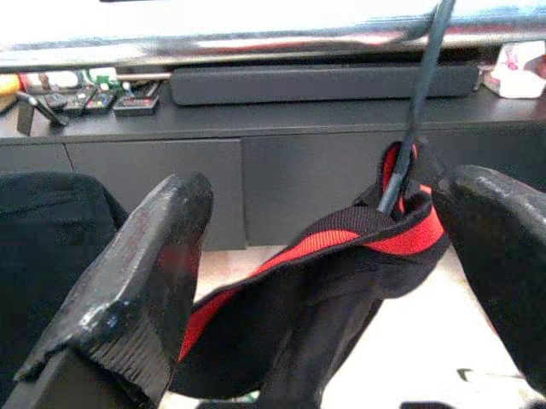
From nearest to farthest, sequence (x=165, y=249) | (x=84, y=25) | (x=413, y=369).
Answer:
(x=165, y=249)
(x=84, y=25)
(x=413, y=369)

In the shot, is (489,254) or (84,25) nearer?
(489,254)

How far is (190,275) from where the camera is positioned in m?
0.079

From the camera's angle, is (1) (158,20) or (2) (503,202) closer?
(2) (503,202)

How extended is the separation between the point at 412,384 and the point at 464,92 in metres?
0.721

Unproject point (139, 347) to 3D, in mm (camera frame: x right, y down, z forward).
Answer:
(-23, 25, 57)

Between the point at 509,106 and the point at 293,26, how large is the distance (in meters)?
0.906

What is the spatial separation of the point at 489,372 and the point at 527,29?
2.912 ft

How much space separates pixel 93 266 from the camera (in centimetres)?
6.2

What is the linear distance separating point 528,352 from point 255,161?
69.7 centimetres

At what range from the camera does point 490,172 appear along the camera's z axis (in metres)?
0.083

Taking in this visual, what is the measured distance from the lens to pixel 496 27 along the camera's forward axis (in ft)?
0.470

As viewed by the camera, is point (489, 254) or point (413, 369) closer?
point (489, 254)

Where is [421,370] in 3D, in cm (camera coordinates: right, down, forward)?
(34.3, 39.7, 79.7)

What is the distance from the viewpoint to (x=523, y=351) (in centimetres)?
6.9

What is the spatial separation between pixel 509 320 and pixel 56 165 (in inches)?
33.37

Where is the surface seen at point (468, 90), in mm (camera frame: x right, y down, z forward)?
(496, -279, 871)

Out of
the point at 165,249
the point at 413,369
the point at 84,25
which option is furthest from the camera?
the point at 413,369

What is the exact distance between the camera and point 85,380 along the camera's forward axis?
0.051m

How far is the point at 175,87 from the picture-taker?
812 mm

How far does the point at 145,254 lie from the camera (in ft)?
0.197

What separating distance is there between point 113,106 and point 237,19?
83.2 centimetres

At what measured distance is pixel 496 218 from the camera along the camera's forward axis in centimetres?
7.3
